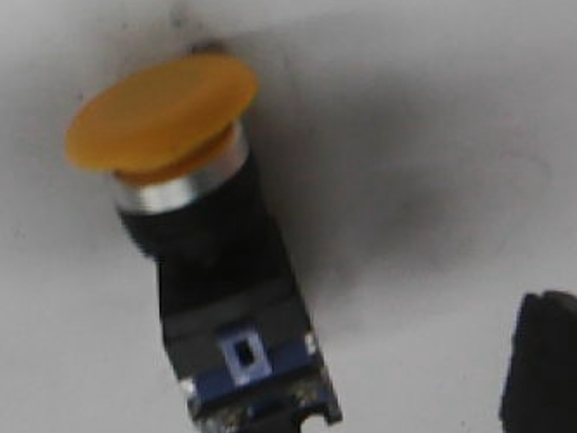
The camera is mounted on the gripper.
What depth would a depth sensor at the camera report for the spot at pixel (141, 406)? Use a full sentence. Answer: The range from the camera to the spot at pixel (141, 406) is 210 mm.
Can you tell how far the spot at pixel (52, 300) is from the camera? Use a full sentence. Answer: The distance between the camera and the spot at pixel (52, 300) comes out to 197 mm.
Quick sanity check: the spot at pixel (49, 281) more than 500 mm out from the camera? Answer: Nope
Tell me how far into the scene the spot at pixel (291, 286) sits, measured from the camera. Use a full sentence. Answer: The distance from the camera to the spot at pixel (291, 286) is 168 mm.
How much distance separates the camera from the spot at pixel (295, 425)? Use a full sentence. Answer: The camera is separated from the spot at pixel (295, 425) by 180 mm.
